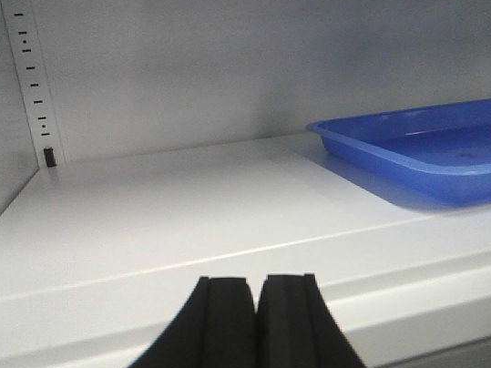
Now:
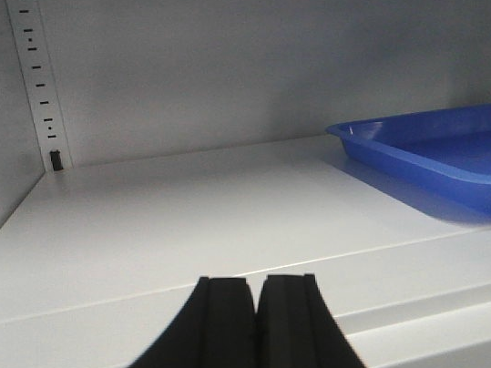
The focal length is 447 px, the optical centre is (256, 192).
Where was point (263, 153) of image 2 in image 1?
[248, 150]
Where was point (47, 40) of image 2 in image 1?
[42, 42]
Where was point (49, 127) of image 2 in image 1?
[43, 126]
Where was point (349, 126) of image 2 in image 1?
[327, 124]
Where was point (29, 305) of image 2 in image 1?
[28, 284]
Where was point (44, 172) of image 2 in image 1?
[38, 168]
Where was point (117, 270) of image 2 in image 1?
[108, 254]
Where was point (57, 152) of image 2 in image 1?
[51, 149]
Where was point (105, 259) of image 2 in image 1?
[97, 244]
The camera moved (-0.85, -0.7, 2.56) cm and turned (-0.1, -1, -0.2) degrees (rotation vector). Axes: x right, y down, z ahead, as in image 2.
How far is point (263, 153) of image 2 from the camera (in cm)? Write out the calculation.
Same point in image 1: (248, 150)
Lens distortion: small
Corrected for the turn = (248, 150) rotated by (0.1, 1, 0.2) degrees = (256, 149)
Shift in x = 256 − 263 = -7 px, too small to triangulate
Depth ≈ 53.7 cm
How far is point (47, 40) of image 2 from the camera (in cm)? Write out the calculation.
Same point in image 1: (42, 42)
Lens distortion: small
Corrected for the turn = (42, 42) rotated by (0.1, 1, 0.2) degrees = (52, 42)
Shift in x = 52 − 47 = 5 px, too small to triangulate
Depth ≈ 50.7 cm
